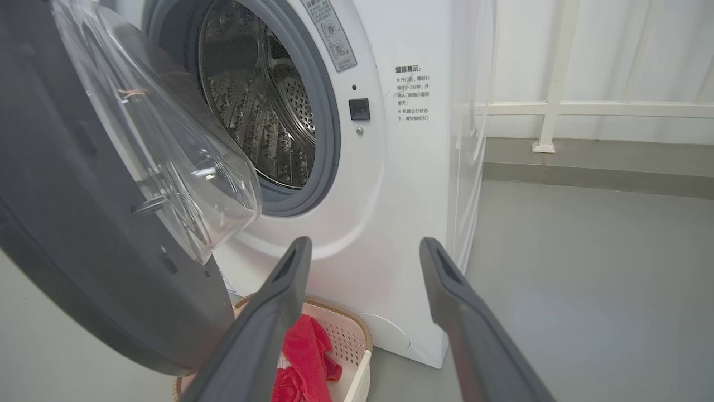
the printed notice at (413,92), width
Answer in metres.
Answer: ~0.030 metres
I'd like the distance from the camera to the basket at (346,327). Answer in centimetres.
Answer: ~43.1 centimetres
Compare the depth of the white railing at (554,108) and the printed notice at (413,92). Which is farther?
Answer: The white railing
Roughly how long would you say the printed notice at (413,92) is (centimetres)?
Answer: ~4.6 centimetres
